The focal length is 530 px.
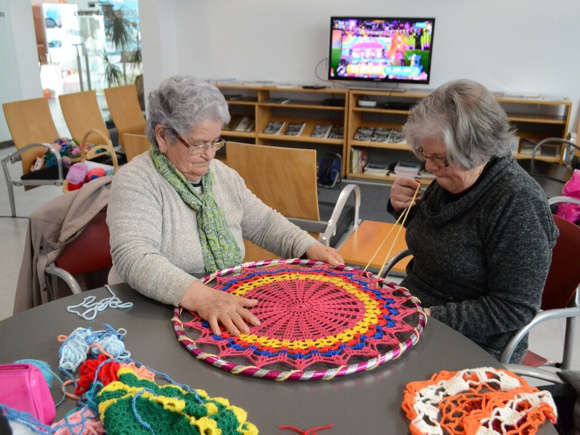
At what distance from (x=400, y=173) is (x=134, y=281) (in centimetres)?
425

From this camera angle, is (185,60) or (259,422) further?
(185,60)

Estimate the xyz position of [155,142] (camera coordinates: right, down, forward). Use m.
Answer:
(-0.42, -0.23, 1.61)

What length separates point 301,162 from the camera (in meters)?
2.64

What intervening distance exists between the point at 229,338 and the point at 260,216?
27.7 inches

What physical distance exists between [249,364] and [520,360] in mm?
943

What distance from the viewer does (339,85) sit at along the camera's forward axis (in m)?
5.49

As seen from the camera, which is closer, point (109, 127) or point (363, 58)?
point (363, 58)

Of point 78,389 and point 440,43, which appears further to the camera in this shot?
point 440,43

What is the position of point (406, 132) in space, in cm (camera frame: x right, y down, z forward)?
(33, -24, 151)

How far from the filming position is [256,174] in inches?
111

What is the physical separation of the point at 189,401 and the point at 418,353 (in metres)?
0.50

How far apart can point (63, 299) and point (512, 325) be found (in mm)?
1164

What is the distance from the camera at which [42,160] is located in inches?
156

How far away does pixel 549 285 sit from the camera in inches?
67.0

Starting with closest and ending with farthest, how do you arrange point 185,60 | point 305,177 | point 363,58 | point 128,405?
point 128,405 < point 305,177 < point 363,58 < point 185,60

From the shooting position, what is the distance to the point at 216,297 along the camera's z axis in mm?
1252

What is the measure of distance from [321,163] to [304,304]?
13.5ft

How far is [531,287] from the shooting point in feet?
4.48

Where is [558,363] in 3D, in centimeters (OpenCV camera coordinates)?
(92, 50, 182)

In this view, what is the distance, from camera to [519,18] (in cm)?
484

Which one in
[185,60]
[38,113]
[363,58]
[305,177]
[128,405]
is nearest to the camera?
[128,405]

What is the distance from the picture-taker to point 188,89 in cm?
151
